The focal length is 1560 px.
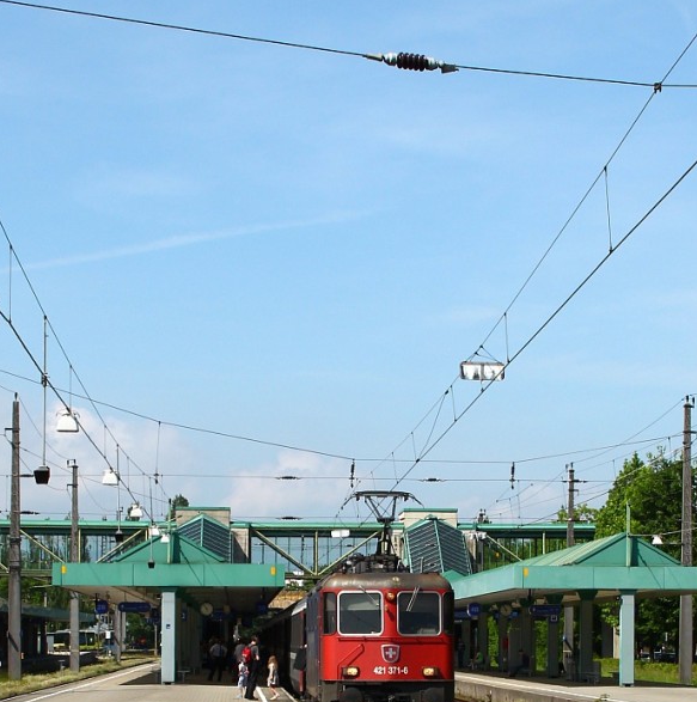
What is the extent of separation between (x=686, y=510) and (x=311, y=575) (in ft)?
66.6

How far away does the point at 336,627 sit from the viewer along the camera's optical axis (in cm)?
2625

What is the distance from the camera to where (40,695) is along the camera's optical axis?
128 feet

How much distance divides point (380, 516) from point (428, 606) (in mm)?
8338

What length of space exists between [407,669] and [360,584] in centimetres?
162

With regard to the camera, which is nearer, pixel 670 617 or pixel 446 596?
pixel 446 596

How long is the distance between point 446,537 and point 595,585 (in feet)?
81.5

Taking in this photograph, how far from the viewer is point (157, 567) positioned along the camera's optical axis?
47069mm

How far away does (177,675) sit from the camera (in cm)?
5334

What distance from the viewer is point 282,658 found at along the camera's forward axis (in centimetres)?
4697

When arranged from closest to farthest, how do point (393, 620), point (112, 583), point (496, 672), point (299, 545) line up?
1. point (393, 620)
2. point (112, 583)
3. point (496, 672)
4. point (299, 545)

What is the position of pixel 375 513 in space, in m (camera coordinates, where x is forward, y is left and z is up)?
(34.74, -0.61, -3.58)

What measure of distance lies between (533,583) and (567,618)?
962 cm

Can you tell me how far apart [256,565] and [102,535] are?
104 feet

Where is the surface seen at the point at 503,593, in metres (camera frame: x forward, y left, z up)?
(45.23, -4.45, -6.93)

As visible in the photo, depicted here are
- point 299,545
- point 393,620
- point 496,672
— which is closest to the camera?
point 393,620

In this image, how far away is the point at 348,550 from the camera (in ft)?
245

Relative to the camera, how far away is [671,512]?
79654mm

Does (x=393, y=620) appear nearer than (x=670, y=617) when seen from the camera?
Yes

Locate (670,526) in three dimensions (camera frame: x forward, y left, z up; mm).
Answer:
(79319, -16192, -8828)

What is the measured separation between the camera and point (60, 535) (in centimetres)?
8003

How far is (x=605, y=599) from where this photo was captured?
4858 cm

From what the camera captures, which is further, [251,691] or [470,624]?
[470,624]
